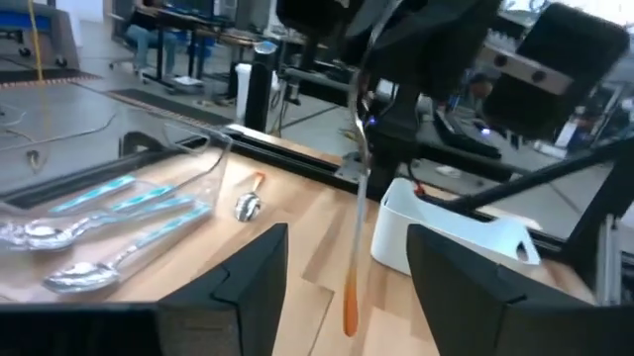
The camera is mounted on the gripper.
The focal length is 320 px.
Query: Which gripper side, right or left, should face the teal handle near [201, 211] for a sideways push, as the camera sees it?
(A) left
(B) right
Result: A
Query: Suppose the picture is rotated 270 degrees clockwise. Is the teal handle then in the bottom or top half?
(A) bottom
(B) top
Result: A
